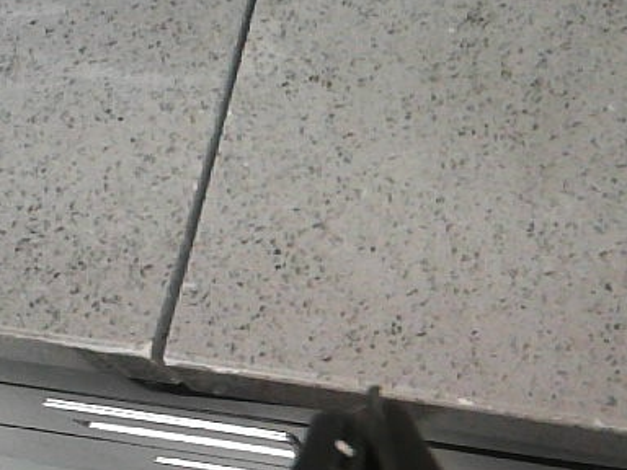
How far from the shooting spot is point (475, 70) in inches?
11.26

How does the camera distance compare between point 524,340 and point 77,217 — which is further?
point 77,217

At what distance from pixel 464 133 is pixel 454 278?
0.177 ft

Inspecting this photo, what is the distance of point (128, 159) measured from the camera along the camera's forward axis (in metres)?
0.287

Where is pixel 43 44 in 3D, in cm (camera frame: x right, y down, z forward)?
(-10.2, -7.2, 31.2)

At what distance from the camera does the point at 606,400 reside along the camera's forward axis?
235mm

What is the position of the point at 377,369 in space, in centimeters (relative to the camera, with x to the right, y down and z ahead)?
(2.0, 4.2, 24.6)

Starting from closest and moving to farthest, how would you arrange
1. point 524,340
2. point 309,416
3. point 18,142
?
point 524,340
point 18,142
point 309,416

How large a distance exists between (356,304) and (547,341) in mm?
60

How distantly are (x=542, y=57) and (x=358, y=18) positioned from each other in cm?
6.9

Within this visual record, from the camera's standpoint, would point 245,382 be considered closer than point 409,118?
Yes

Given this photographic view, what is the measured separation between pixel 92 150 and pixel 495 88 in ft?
0.473

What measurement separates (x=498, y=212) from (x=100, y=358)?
0.140 meters

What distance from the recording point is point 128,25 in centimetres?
31.1

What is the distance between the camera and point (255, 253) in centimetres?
26.7

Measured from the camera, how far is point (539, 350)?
0.243 meters

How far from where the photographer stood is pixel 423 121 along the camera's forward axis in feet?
0.919

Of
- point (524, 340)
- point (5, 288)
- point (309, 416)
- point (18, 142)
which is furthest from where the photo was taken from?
point (309, 416)

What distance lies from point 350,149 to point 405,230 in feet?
0.120

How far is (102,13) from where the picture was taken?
314mm

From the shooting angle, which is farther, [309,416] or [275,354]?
[309,416]

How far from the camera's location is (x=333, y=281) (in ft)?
0.852

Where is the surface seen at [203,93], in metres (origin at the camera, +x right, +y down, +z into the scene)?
(-0.040, -0.051, 0.295)
